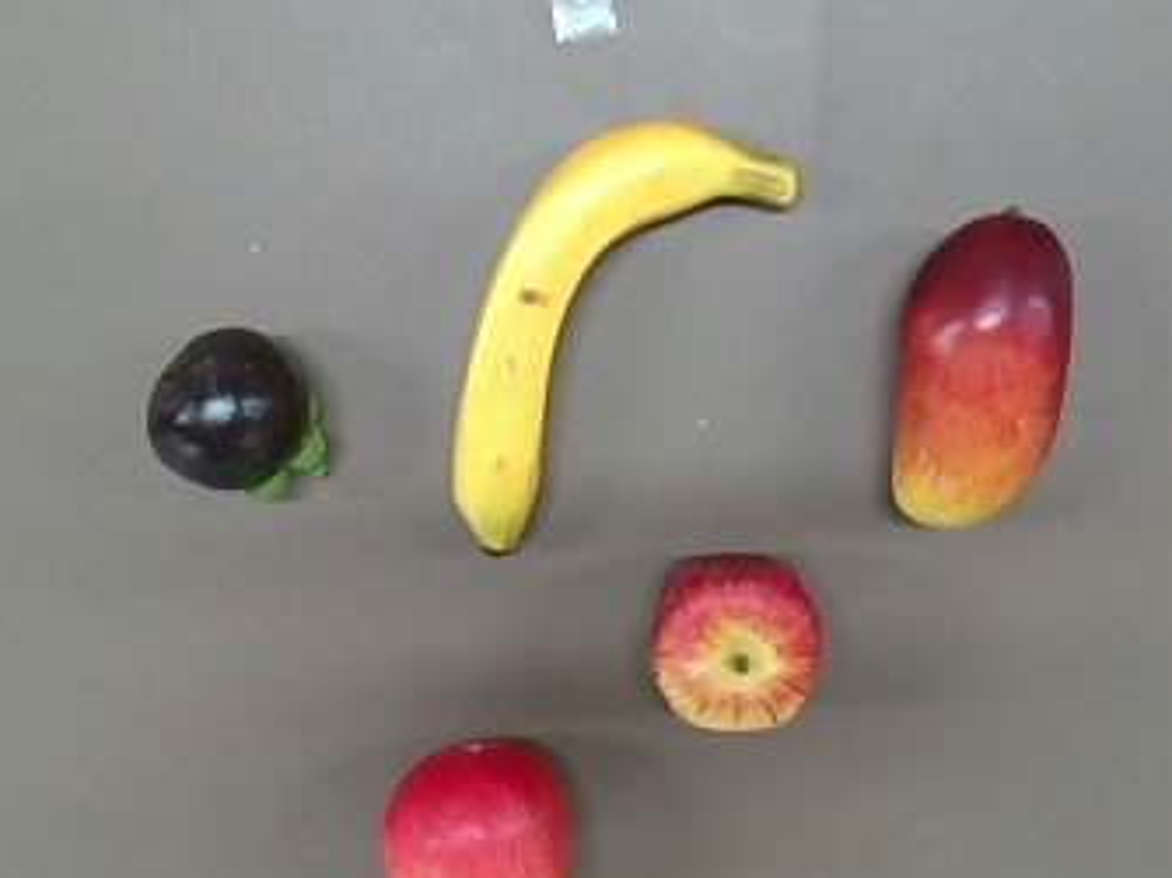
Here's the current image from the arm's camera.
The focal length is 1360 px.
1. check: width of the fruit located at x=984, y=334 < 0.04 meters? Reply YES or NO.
NO
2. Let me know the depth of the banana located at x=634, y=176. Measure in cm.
50.3 centimeters
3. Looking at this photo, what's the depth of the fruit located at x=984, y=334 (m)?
0.489 meters
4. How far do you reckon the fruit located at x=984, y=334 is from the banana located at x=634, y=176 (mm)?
140 millimeters
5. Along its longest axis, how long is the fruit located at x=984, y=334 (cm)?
11.5 centimeters
